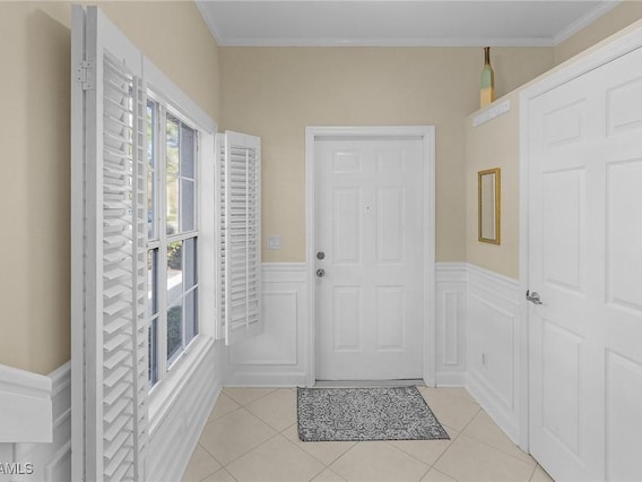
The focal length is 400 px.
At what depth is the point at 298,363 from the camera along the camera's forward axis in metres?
3.26

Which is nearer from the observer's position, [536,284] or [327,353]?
[536,284]

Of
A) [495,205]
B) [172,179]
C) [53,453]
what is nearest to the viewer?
[53,453]

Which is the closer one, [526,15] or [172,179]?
[172,179]

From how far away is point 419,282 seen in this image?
331 centimetres

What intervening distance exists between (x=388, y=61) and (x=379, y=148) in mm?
686

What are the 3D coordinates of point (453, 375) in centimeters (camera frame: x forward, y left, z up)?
(324, -108, -109)

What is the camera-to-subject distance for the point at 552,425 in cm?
212

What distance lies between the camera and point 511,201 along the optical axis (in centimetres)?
249

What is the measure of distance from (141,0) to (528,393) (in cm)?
282

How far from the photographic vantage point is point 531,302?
7.56 ft

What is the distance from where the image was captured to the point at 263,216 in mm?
3198

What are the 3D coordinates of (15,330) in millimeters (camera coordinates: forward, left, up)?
(941, 730, -215)

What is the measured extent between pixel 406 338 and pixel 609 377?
5.59ft

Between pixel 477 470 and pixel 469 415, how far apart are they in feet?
2.01

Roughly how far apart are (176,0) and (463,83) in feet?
7.22

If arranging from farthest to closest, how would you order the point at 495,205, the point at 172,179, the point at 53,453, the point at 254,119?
the point at 254,119, the point at 495,205, the point at 172,179, the point at 53,453

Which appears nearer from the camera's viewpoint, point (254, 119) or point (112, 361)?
point (112, 361)

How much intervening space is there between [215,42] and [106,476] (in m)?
2.92

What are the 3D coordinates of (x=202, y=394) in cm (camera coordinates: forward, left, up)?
(260, 77, -100)

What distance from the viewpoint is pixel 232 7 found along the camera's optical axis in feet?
8.74

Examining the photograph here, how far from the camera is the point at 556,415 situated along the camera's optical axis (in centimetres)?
208

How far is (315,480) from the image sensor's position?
210 cm
